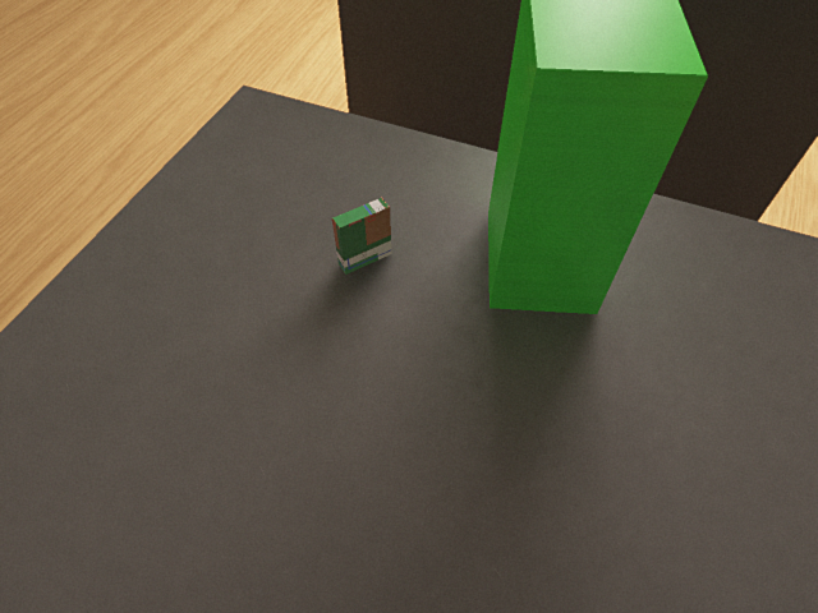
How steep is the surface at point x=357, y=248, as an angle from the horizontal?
90°
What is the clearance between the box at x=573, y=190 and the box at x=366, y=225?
4.0 inches
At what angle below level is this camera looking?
55°
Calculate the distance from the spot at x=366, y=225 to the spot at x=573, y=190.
7.9 inches
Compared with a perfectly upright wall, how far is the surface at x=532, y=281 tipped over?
0°
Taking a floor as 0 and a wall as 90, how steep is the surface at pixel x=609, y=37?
0°
